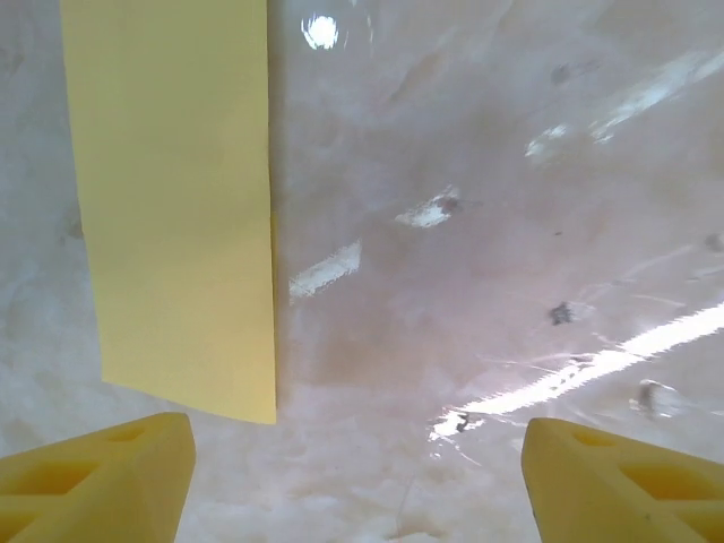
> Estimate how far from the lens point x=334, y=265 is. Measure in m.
0.174m.
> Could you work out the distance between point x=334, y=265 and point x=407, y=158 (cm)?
4.9cm.
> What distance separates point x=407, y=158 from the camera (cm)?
15.8cm.
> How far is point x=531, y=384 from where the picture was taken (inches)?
6.4in.
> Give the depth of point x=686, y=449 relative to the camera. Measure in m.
0.154m.
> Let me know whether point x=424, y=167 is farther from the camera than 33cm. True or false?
False.
